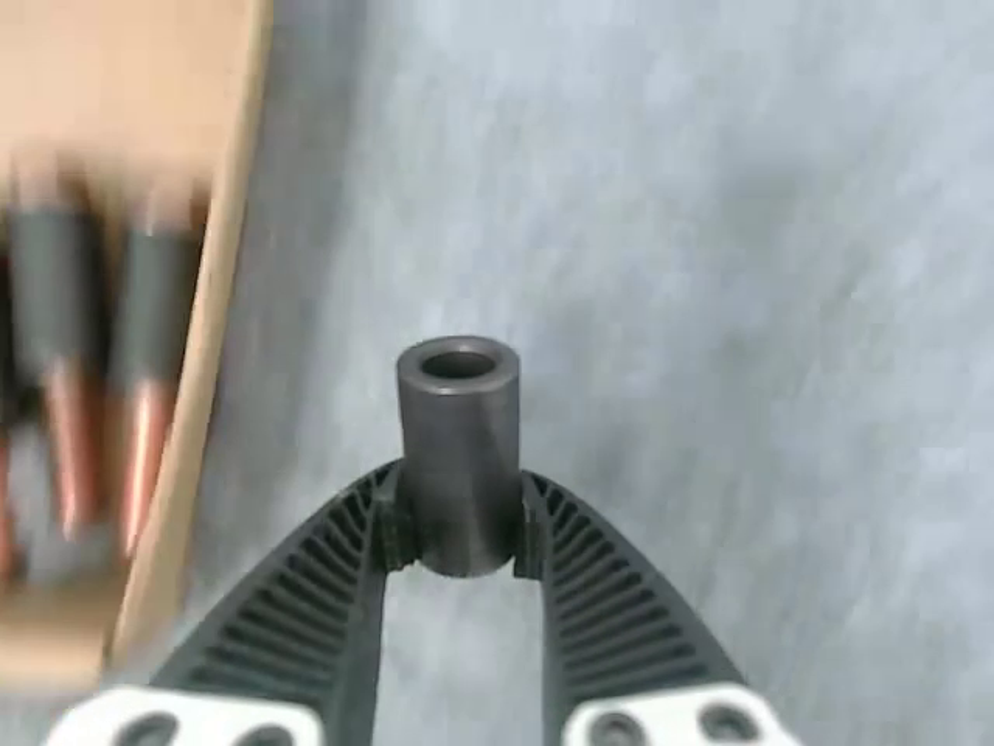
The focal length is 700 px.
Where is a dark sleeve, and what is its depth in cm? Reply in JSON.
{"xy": [458, 428], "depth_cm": 10.2}
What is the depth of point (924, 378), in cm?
19.3
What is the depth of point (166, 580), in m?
0.145
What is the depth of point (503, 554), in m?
0.116
